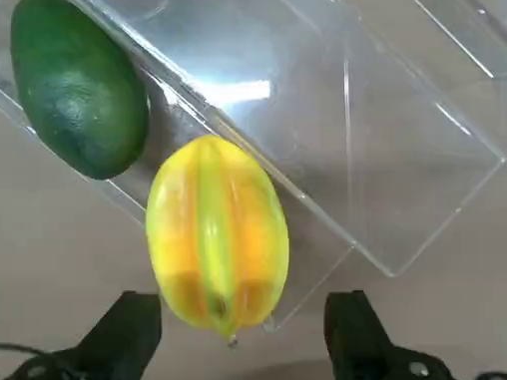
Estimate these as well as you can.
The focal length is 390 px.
* **length estimate for the green avocado near x=80, y=87 (mm):** 85
* **the green avocado near x=80, y=87 span across (mm):** 56
